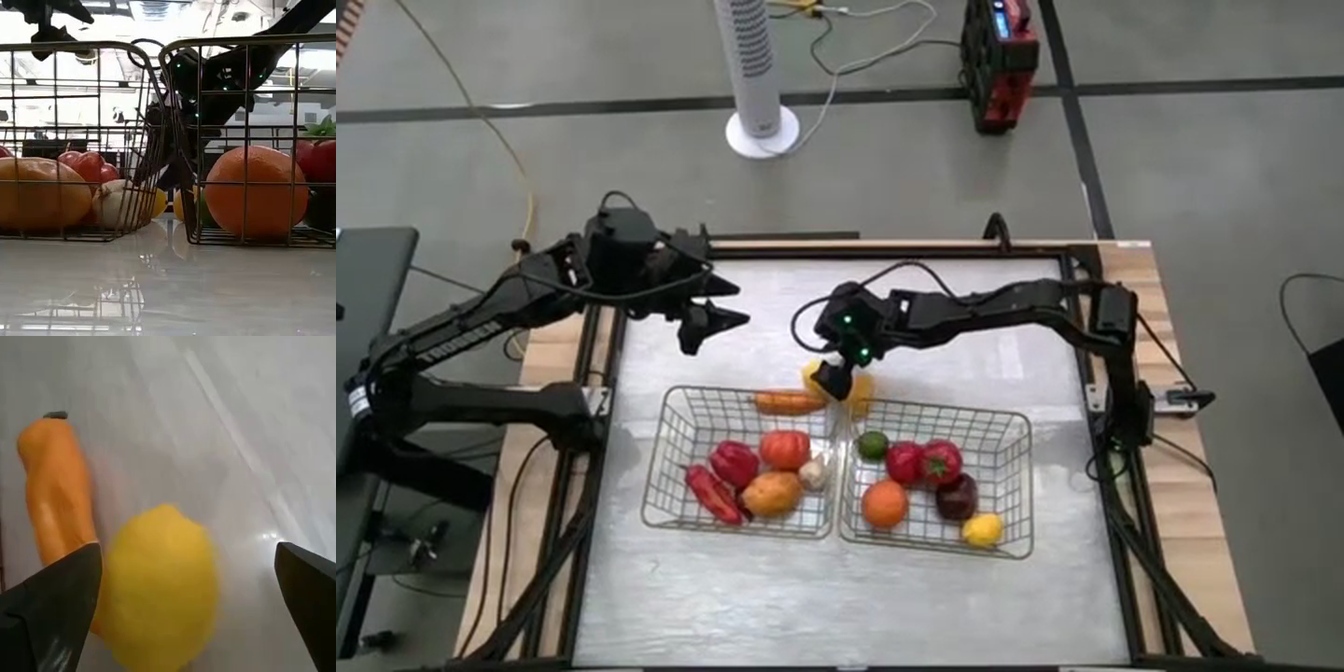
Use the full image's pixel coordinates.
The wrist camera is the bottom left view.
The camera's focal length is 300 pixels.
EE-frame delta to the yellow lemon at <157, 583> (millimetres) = 12 to the left, 10 down and 3 back
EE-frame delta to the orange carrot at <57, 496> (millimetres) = 62 to the left, 7 up and 46 forward
